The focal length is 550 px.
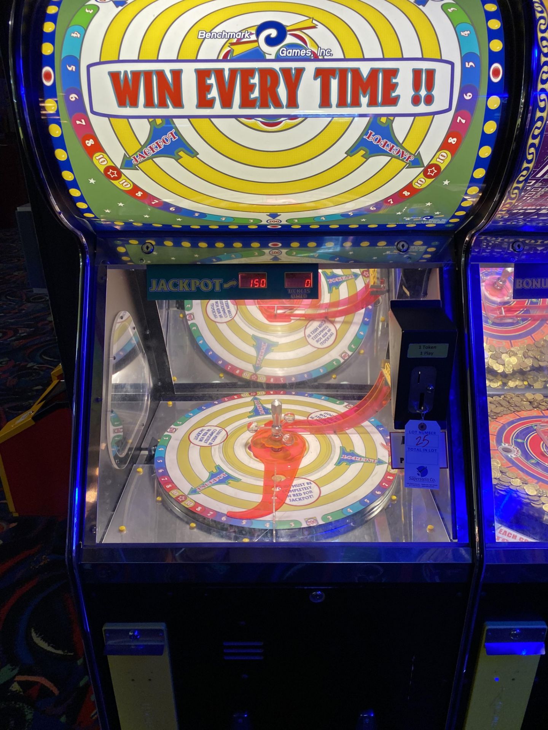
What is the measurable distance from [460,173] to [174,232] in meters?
0.55

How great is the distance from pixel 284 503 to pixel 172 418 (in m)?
0.47

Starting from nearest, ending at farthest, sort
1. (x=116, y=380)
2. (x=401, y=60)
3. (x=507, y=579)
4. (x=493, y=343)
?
1. (x=401, y=60)
2. (x=507, y=579)
3. (x=116, y=380)
4. (x=493, y=343)

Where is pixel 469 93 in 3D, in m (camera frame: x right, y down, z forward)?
(0.32, -0.45, 0.90)

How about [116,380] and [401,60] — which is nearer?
[401,60]

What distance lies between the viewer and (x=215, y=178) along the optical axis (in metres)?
0.97

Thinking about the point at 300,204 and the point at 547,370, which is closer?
the point at 300,204

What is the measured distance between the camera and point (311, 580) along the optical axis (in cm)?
112

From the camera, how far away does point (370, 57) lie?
88 cm

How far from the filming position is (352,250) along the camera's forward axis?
1112 mm

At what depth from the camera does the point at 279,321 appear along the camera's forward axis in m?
1.57

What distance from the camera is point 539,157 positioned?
0.93 meters

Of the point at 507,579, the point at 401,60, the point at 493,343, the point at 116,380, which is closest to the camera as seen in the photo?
the point at 401,60

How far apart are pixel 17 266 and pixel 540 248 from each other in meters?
6.69

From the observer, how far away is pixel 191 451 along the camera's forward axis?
136cm

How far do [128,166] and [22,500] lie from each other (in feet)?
6.87

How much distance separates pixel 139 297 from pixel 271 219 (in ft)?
1.74

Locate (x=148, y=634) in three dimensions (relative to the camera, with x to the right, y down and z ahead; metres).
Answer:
(-0.27, 0.58, 1.17)

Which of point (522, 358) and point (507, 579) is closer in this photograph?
point (507, 579)

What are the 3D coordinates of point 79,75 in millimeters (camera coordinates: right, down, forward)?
(-315, -469, 883)

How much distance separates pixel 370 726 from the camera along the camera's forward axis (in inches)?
51.8

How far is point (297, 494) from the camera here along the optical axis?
4.03 feet

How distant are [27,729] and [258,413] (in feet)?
4.19
